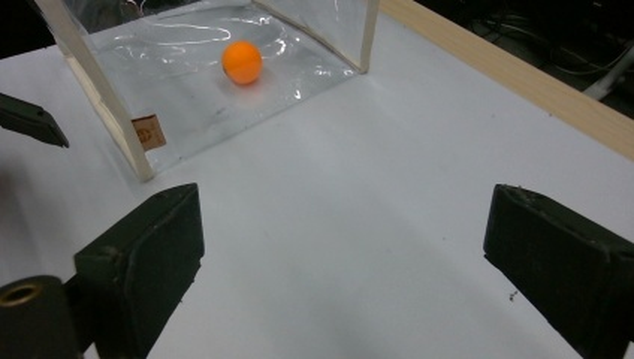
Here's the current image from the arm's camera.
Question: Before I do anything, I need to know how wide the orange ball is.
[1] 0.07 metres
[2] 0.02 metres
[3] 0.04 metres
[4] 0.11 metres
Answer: 3

